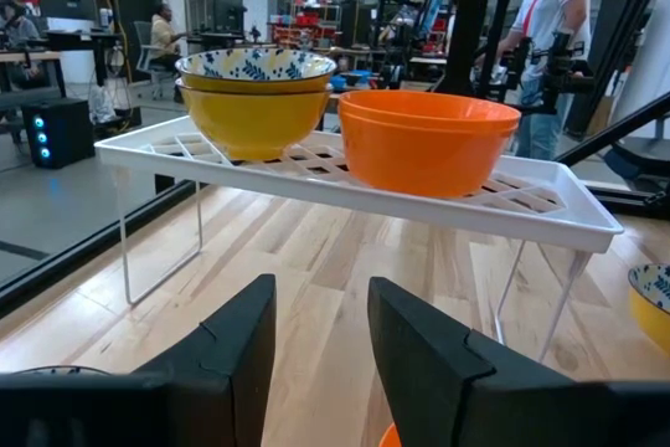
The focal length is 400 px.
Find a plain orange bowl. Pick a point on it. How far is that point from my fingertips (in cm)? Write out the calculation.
Where the fingertips would meet: at (331, 297), depth ≈ 11.0 cm
Plain orange bowl: at (410, 160), depth ≈ 24.4 cm
Forward = object depth − fingertip depth = 24.4 − 11.0 = 13.4 cm
Right of the fingertips ≈ 6.0 cm
Down from the fingertips ≈ -6.0 cm
Distance = √(forward² + right² + down²) = √(13.4² + 6.0² + (-6.0)²) = 15.9 cm
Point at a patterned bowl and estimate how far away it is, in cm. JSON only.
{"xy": [658, 279], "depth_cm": 38.3}
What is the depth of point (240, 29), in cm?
377.4
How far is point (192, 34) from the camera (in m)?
3.747
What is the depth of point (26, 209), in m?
2.513
